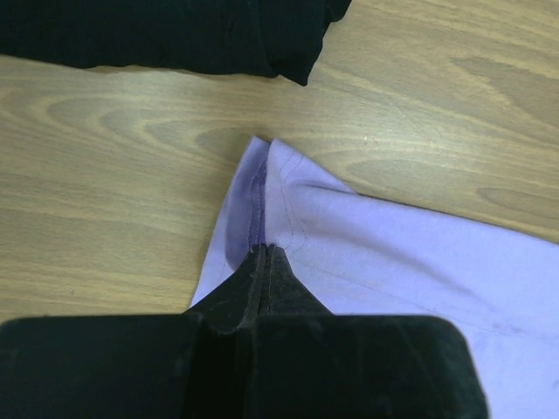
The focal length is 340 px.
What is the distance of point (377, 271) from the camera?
23.3 cm

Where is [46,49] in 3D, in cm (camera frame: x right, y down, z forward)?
(-11.0, -7.8, 15.9)

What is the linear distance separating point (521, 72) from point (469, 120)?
0.04 metres

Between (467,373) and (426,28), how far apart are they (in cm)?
21.5

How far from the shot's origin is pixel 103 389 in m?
0.03

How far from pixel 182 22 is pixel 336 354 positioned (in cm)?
15.2

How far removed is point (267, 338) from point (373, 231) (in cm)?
19.7

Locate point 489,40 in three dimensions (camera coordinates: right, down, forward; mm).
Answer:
(125, -104, 203)

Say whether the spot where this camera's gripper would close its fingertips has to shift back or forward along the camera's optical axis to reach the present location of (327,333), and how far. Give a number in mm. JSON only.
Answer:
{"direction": "back", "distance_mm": 117}

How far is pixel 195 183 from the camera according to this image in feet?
0.66

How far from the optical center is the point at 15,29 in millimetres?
149

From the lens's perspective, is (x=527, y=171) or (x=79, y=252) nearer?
(x=79, y=252)

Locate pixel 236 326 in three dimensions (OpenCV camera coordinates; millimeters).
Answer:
(-9, 22, 67)

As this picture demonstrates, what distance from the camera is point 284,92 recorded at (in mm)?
194

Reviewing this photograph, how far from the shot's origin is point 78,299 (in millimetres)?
210

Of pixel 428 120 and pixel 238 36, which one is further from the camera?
pixel 428 120

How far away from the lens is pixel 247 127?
0.20 meters

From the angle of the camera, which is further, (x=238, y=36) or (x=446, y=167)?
(x=446, y=167)

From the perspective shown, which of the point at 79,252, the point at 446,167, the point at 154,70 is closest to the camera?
the point at 154,70

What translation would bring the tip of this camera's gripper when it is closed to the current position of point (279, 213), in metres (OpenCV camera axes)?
(0.004, -0.017, 0.052)

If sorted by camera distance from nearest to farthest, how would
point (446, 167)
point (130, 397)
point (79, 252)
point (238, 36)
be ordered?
point (130, 397) < point (238, 36) < point (79, 252) < point (446, 167)

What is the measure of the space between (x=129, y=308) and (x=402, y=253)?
182 mm

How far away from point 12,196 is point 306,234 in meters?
0.17

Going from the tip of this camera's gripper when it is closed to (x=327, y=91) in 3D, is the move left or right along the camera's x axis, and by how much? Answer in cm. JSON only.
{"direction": "right", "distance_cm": 3.2}

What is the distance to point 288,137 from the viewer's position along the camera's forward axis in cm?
20.2

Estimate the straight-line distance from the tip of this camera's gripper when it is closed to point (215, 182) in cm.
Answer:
7.2

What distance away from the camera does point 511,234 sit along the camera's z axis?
24.3 centimetres
